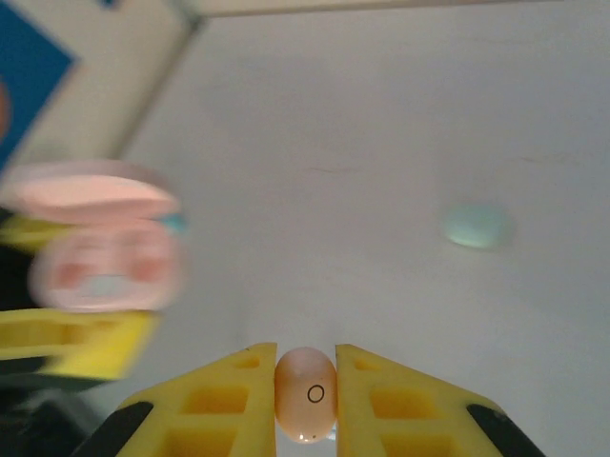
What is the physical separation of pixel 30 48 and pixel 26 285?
604 mm

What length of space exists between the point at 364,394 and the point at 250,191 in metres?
0.489

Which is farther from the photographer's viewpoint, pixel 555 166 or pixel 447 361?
pixel 555 166

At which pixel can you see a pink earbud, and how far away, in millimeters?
(306,400), 81 millimeters

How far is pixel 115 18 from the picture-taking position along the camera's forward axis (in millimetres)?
691

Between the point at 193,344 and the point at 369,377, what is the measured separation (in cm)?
45.0

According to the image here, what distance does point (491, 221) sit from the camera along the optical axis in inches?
15.08

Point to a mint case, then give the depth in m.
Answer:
[475,227], 0.374 m

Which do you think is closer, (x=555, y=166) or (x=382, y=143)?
(x=555, y=166)

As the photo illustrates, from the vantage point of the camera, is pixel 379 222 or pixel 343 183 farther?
pixel 343 183

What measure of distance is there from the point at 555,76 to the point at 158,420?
0.519 metres

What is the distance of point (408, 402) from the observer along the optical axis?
2.77 inches

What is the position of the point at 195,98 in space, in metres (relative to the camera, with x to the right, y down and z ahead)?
(-0.196, -0.238, 0.688)

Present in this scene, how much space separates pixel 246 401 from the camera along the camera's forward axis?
67 millimetres

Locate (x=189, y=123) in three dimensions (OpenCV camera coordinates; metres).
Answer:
(-0.202, -0.186, 0.666)

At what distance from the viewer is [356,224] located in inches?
17.74

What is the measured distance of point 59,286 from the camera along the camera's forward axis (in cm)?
15.2

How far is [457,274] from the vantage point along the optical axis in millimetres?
381

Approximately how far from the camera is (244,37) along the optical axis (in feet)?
2.306
